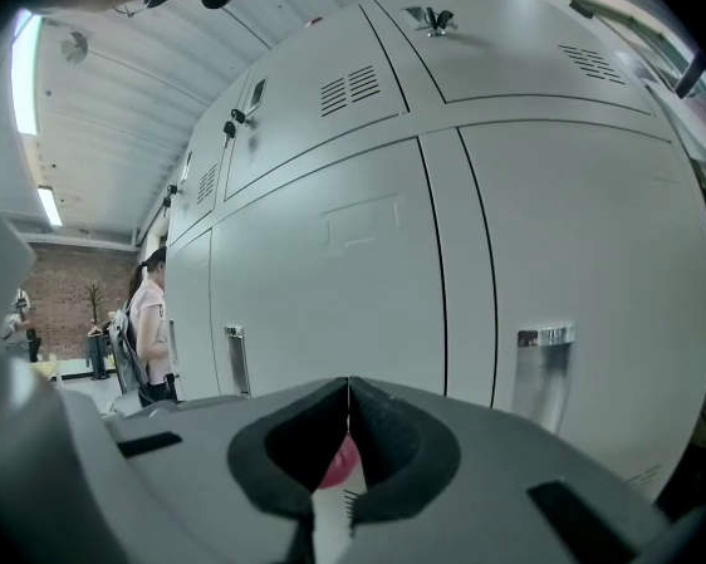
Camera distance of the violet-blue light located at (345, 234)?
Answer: The camera can't see the violet-blue light from here.
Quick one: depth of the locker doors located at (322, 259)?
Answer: I'd say 15.1 centimetres.
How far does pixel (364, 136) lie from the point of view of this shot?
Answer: Roughly 14.0 centimetres.
